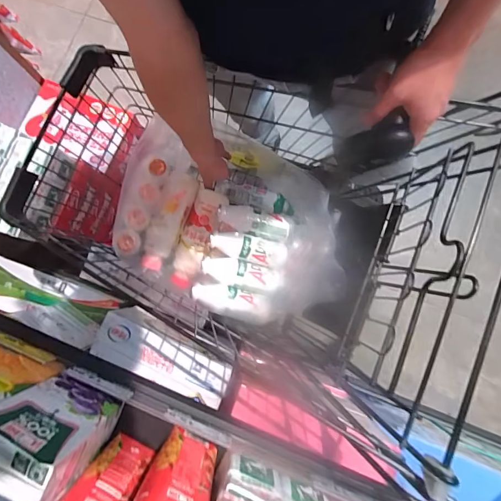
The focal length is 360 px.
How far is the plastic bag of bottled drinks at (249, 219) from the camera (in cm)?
71.8
